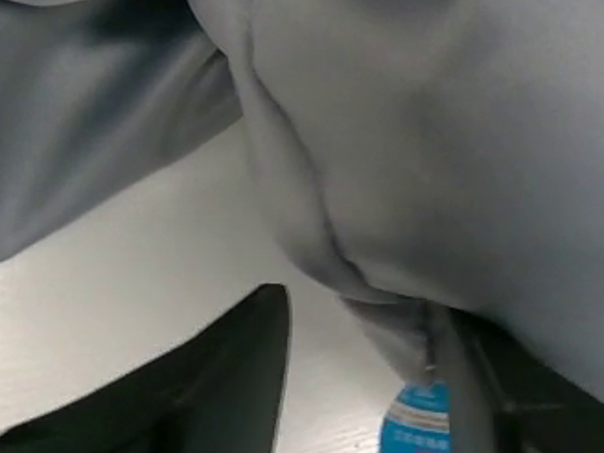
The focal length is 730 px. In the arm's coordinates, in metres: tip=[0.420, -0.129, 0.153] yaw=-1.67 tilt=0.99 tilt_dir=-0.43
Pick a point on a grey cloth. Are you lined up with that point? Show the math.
Grey cloth: at (597, 63)
Spot straight below the gripper: (215, 278)
Gap right in the picture ≈ 0.012 m
Gap up in the picture ≈ 0.040 m
Picture right, in the arm's axes = (cos(yaw), sin(yaw)) = (cos(-1.67), sin(-1.67)) = (-0.099, -0.995)
Picture up, in the arm's axes = (-sin(yaw), cos(yaw)) = (0.995, -0.099)
Move = gap right × picture right + gap up × picture up = 0.012 × (-0.099, -0.995) + 0.040 × (0.995, -0.099) = (0.039, -0.016) m
New position = tip + move = (0.420, -0.129) + (0.039, -0.016) = (0.459, -0.145) m
Distance to move = √(0.039² + (-0.016)²) = 0.042 m
Lined up (within 0.02 m)? 0.042 ≥ 0.02, so no
